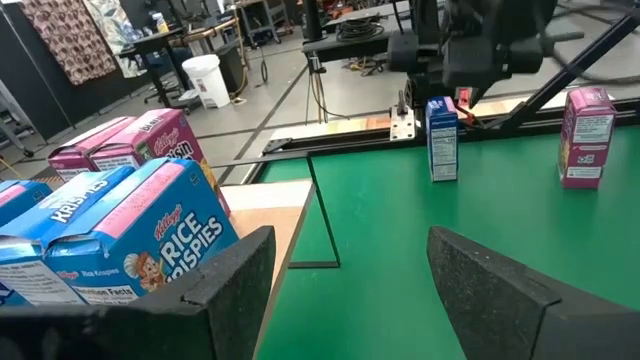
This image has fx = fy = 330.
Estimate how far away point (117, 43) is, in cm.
478.8
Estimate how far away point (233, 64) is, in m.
4.095
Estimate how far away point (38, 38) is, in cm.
401.2
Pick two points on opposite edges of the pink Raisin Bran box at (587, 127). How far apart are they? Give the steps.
Real size ~ 13.6 cm
Opposite edges: (578, 187), (594, 88)
Size in the image = sqrt((594 - 578)**2 + (187 - 88)**2) = 100 px
